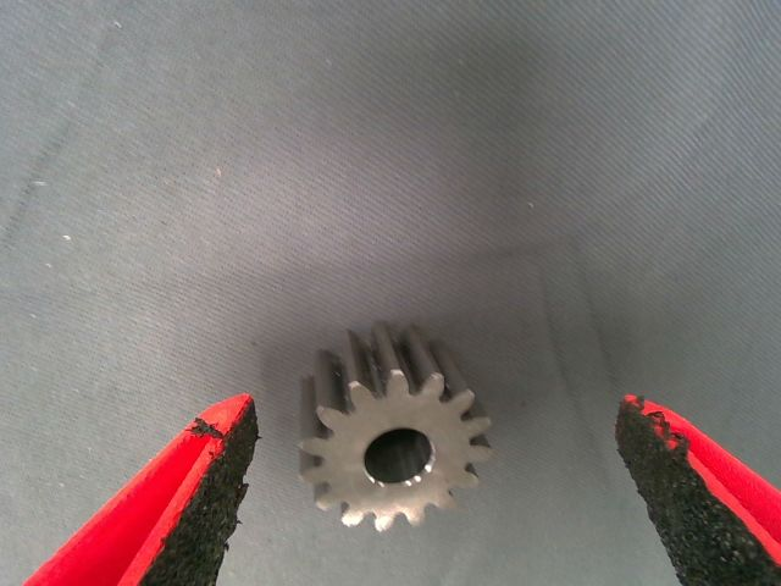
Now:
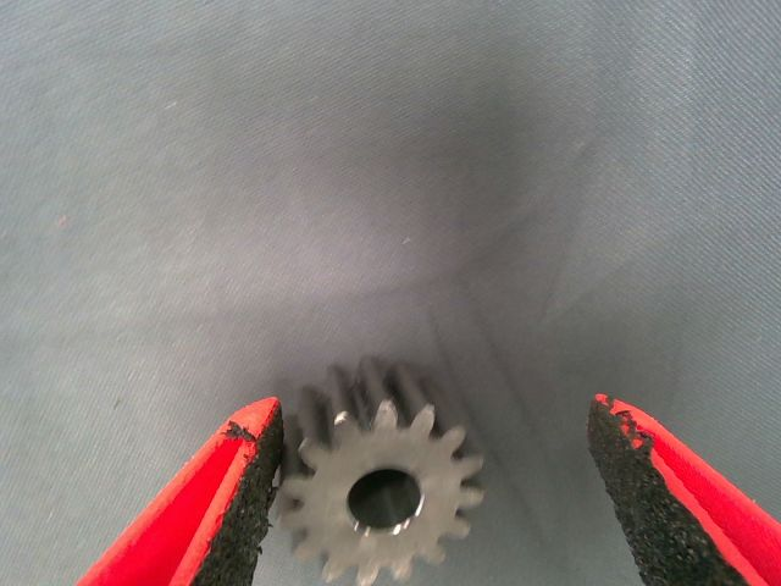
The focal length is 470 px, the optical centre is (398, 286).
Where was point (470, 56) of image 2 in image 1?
[627, 41]
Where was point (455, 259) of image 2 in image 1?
[580, 242]
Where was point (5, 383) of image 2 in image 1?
[162, 340]
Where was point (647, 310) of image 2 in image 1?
[752, 299]
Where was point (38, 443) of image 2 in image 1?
[185, 395]
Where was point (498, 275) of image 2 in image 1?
[617, 259]
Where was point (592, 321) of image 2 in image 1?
[698, 307]
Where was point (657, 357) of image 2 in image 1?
[753, 343]
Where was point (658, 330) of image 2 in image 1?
[759, 318]
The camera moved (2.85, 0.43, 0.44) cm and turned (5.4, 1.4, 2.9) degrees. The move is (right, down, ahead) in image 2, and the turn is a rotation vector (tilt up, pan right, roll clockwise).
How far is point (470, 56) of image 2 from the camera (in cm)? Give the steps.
In image 1: (627, 41)
Lens distortion: small
With the camera's turn undone = (627, 41) rotated by (-5.4, -1.4, -2.9) degrees = (593, 87)
Disparity in x = 593 - 470 = 123 px
Pixels from centre = 593 - 398 = 195 px
Depth = (focal length × move right - pixels from centre × move ahead) / disparity = (470 × 2.85 - 195 × 0.44) / 123 = (1339.5 - 85.8) / 123 = 1253.7 / 123 = 10.2 cm
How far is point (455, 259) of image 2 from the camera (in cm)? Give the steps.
In image 1: (580, 242)
Lens distortion: small
With the camera's turn undone = (580, 242) rotated by (-5.4, -1.4, -2.9) degrees = (565, 278)
Disparity in x = 565 - 455 = 110 px
Pixels from centre = 565 - 398 = 167 px
Depth = (focal length × move right - pixels from centre × move ahead) / disparity = (470 × 2.85 - 167 × 0.44) / 110 = (1339.5 - 73.48) / 110 = 1266.02 / 110 = 11.5 cm
